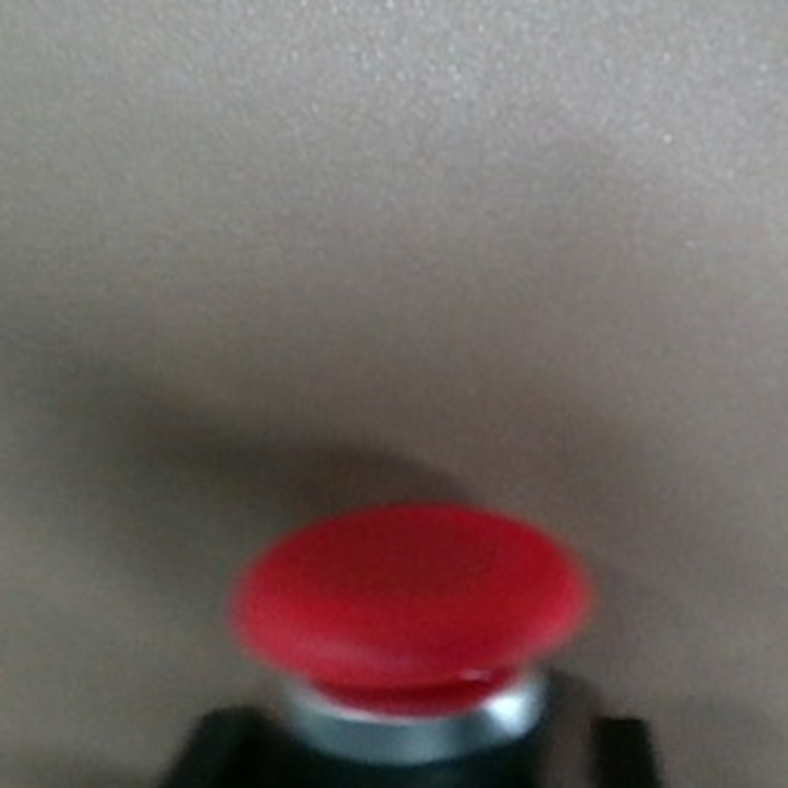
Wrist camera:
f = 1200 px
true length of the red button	1.6 in
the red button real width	1.0 in
